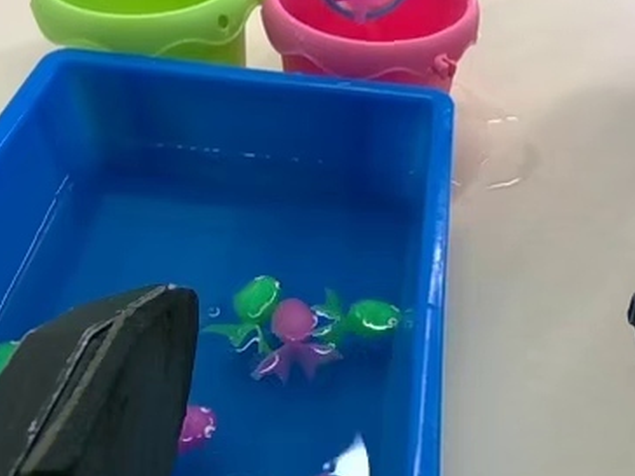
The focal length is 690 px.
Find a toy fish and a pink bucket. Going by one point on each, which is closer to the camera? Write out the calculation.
Toy fish: pixel (257, 300), depth ≈ 28.1 cm
Pink bucket: pixel (416, 44), depth ≈ 34.2 cm
Depths: 28.1 < 34.2
Closer to the camera: toy fish
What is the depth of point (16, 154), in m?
0.294
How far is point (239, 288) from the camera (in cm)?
30.7
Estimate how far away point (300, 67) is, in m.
0.351
